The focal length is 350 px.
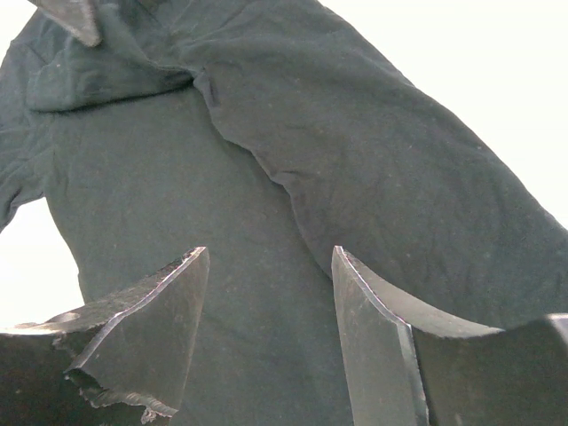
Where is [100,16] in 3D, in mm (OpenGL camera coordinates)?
(-160, 176, -299)

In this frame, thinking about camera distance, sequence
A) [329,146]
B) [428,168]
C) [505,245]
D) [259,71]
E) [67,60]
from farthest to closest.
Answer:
[67,60] → [259,71] → [329,146] → [428,168] → [505,245]

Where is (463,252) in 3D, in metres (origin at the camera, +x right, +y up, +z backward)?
(0.122, -0.023, -0.235)

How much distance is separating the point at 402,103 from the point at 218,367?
25.0cm

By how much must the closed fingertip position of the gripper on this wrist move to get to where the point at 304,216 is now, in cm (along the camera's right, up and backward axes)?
(2.2, 1.8, -12.2)

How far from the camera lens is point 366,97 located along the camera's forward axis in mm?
283

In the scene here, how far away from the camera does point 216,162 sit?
1.009 ft

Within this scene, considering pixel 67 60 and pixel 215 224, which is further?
pixel 67 60

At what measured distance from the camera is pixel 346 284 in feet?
0.399

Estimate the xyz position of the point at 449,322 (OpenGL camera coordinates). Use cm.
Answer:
(3.5, -2.2, -7.3)

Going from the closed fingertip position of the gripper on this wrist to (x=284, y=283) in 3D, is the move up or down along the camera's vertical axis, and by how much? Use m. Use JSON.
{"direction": "down", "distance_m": 0.033}

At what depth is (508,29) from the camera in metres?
0.270

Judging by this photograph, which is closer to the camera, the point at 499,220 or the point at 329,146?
the point at 499,220

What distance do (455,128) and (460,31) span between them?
0.089 m

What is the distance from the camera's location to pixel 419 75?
0.280 metres

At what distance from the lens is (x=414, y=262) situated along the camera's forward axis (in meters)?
0.242

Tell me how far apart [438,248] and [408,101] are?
0.120m

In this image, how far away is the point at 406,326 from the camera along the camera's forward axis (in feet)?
0.227

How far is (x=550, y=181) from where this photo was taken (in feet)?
0.772

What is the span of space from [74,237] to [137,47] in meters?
0.196

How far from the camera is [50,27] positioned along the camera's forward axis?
1.389 ft

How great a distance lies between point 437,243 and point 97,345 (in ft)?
0.746

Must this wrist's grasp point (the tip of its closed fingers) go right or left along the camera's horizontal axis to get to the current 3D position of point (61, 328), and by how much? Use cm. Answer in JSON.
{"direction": "left", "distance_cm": 3.5}

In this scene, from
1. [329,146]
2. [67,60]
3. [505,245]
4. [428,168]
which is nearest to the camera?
[505,245]

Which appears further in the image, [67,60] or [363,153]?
[67,60]

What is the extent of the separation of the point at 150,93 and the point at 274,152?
15.5 cm

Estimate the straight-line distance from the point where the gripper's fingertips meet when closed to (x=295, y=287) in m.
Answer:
0.118
